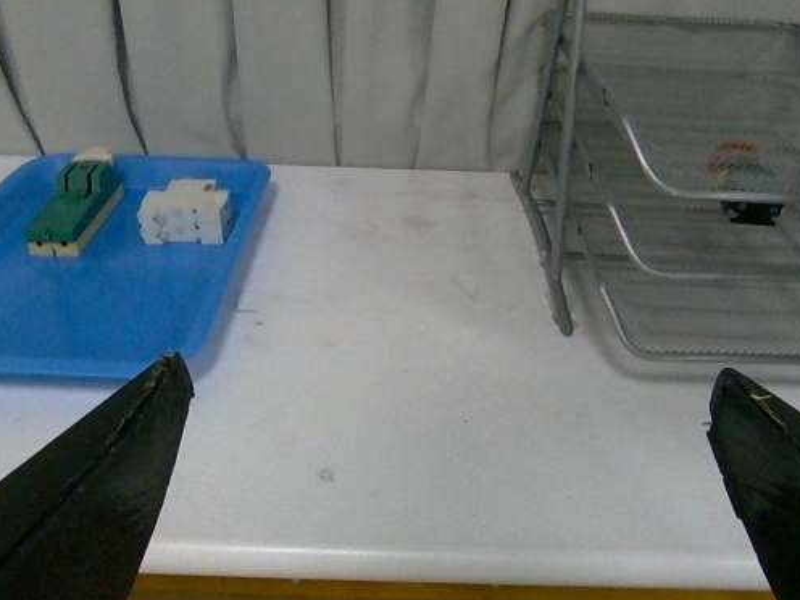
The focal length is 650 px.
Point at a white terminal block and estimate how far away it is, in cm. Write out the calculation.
Location: (191, 210)
Edge pixels: (139, 212), (231, 210)
Apparent size = √((231 − 139)² + (212 − 210)²) = 92 px
Real size ≈ 8.3 cm
Depth = focal length × real size ÷ apparent size = 650 × 8.3 ÷ 92 = 58.6 cm
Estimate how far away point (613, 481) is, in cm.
39.0
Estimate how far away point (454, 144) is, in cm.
71.8
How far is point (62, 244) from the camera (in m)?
0.572
